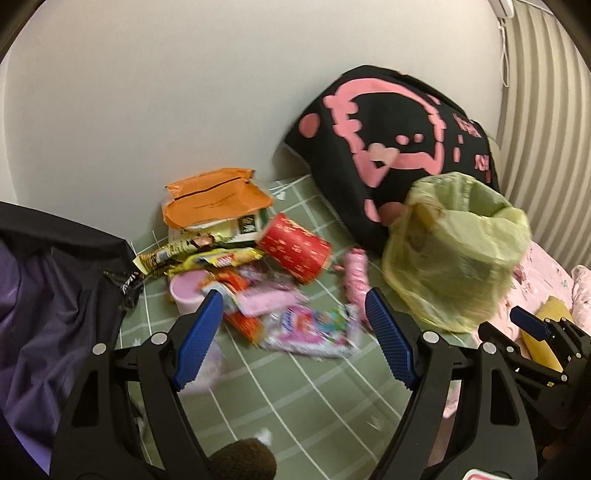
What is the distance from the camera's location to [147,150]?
0.273 m

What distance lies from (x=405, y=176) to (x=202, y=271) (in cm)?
39.4

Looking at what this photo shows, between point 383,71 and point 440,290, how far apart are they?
1.498 feet

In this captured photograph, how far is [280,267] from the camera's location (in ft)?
0.956

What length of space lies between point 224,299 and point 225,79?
1.025 ft

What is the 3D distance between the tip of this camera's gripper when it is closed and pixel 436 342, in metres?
0.084

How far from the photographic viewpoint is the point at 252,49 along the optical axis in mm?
269

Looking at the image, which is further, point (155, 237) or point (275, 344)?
point (155, 237)

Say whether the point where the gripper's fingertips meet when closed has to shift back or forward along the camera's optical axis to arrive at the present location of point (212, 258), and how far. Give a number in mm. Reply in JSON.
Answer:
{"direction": "forward", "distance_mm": 101}

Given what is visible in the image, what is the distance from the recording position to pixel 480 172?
65.1cm

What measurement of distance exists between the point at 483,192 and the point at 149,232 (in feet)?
1.953

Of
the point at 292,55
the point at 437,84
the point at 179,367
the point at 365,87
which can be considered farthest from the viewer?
the point at 437,84

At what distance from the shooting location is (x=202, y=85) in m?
0.267

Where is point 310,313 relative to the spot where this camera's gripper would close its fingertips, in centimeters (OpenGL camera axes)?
(1.9, -5.5, -12.2)

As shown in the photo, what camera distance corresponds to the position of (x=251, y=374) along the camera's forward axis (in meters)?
0.202

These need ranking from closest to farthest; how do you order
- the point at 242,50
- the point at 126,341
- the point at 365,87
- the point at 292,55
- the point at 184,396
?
the point at 184,396 → the point at 126,341 → the point at 242,50 → the point at 292,55 → the point at 365,87

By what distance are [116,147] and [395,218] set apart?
0.517 meters

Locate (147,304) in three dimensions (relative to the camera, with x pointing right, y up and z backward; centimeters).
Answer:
(-20.1, -9.4, -25.5)

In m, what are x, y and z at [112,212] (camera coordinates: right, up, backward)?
(-0.291, 0.038, -0.279)

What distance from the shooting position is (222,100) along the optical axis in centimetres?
29.7

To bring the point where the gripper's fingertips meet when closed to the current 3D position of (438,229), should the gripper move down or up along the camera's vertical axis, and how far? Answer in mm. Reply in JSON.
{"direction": "up", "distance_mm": 43}

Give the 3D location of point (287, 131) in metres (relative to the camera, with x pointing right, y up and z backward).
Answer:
(-0.010, 0.189, -0.383)

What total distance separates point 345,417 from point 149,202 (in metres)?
0.393

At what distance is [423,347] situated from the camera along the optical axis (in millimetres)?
67

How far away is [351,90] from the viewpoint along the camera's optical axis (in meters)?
0.346

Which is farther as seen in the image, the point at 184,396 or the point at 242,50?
the point at 242,50

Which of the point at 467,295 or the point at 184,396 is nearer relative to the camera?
the point at 184,396
